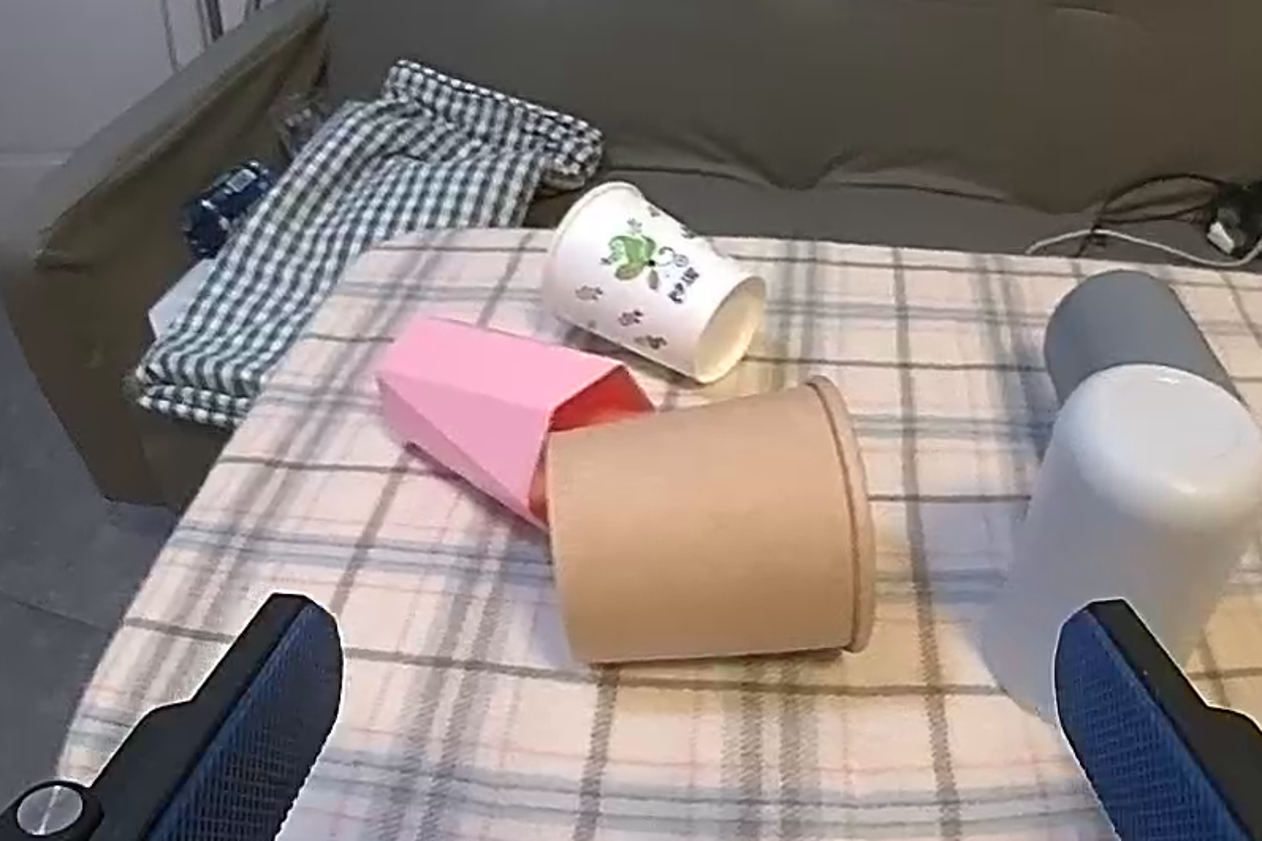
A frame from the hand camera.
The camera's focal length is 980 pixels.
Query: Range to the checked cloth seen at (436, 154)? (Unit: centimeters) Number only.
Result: 100.2
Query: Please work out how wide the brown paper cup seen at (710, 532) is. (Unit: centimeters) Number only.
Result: 8.7
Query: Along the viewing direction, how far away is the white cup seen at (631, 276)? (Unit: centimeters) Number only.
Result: 41.1
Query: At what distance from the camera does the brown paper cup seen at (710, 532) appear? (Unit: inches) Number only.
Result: 10.3
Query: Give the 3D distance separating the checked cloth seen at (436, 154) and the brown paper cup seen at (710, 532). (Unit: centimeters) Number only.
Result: 83.1
